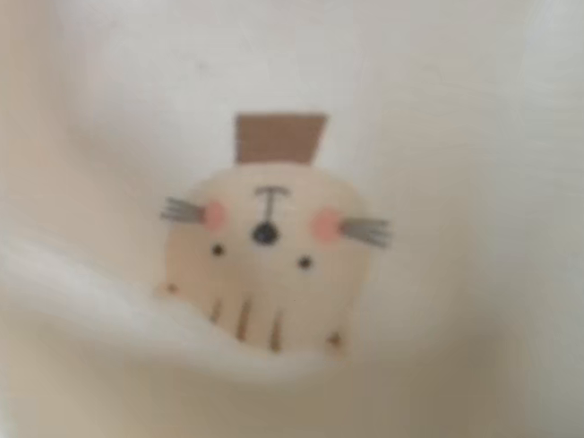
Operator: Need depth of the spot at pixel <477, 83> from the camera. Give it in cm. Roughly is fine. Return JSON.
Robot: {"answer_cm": 10}
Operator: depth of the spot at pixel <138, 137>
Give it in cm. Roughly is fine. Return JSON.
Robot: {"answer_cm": 10}
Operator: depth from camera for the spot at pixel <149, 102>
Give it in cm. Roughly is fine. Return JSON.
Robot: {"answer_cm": 10}
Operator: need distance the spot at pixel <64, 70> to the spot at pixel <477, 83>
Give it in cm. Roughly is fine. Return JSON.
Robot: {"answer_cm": 6}
